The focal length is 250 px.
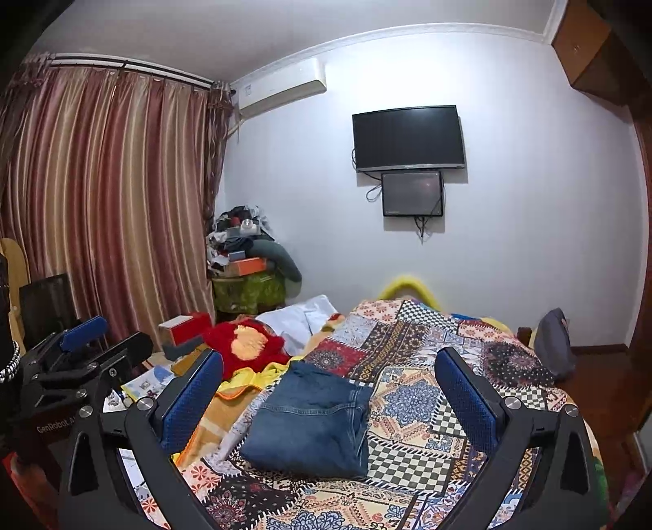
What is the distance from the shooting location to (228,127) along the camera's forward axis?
206.4 cm

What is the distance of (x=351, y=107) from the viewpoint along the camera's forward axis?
1570 mm

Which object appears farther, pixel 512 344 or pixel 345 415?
pixel 512 344

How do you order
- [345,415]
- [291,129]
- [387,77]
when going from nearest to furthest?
[345,415]
[387,77]
[291,129]

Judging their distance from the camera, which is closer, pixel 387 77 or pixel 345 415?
pixel 345 415

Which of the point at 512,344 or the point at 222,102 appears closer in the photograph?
the point at 512,344

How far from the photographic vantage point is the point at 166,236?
1612 millimetres

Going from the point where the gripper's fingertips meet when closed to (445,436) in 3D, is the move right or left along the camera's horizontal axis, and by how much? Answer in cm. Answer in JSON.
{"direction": "right", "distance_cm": 22.7}

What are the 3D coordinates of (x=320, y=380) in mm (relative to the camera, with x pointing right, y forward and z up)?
(-19, 516, -232)

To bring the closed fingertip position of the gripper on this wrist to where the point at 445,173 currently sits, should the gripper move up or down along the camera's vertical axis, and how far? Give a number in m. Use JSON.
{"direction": "up", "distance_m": 0.700}

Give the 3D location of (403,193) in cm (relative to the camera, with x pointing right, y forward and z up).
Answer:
(48.0, 150.5, 52.8)

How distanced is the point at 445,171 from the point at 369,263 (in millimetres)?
854

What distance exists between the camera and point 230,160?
2.174m

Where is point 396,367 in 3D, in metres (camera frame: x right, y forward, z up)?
(0.179, 0.615, -0.245)

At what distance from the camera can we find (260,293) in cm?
182.5

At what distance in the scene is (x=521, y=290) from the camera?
1330 millimetres

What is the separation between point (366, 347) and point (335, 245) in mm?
1192

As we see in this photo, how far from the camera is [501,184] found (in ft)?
4.120

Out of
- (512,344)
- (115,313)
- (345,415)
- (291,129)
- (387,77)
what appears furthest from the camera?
(291,129)

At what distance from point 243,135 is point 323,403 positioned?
2412 millimetres

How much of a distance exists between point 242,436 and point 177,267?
64.38 inches

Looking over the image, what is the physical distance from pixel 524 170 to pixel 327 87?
1.592 m

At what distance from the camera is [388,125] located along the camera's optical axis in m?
1.444

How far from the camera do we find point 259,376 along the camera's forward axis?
627mm

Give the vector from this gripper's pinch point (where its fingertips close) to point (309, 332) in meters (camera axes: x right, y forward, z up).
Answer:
(-0.091, 0.983, -0.223)

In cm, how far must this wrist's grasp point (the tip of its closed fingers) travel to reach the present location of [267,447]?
37.3

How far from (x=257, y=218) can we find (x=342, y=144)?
932 mm
